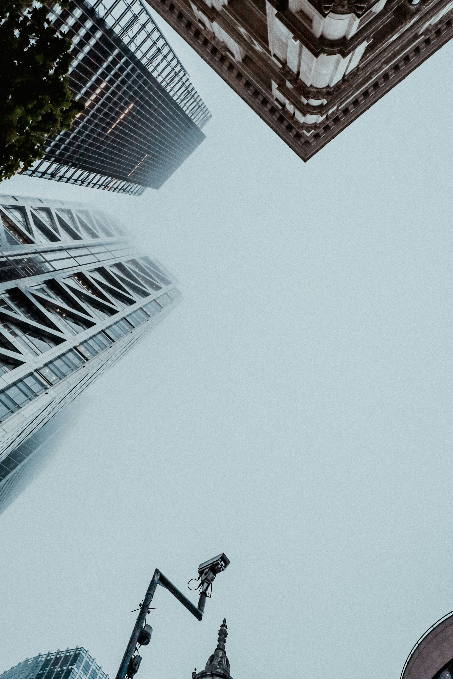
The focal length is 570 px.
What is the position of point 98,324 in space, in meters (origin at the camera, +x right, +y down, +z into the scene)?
(-16.90, -2.27, 75.66)

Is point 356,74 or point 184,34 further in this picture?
point 184,34

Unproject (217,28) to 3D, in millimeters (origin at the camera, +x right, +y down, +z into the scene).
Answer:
(-480, -15794, 27457)

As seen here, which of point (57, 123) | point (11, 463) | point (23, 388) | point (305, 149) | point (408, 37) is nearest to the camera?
point (57, 123)

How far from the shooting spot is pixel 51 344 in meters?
62.4

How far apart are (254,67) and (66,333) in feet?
146

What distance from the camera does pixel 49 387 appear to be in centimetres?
5620

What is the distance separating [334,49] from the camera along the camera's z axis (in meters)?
16.4

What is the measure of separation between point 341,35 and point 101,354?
6077 centimetres

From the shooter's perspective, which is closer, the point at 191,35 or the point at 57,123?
the point at 57,123

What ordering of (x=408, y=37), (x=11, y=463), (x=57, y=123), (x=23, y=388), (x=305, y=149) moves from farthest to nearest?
1. (x=11, y=463)
2. (x=23, y=388)
3. (x=305, y=149)
4. (x=408, y=37)
5. (x=57, y=123)

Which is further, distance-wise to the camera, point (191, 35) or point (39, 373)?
point (39, 373)

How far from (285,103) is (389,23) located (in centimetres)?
984

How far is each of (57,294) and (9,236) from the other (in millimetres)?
10099

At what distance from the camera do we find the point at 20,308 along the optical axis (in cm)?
6320

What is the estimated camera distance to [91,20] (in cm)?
7598

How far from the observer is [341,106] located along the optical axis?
29.4 meters

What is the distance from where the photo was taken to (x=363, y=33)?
17.1 meters

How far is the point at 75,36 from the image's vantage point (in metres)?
73.8

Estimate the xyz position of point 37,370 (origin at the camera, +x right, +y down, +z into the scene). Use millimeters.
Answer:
(-18426, 2803, 56467)

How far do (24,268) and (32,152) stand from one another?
59.0 m

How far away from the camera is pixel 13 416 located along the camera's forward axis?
49.4 m

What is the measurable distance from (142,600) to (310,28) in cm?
1604
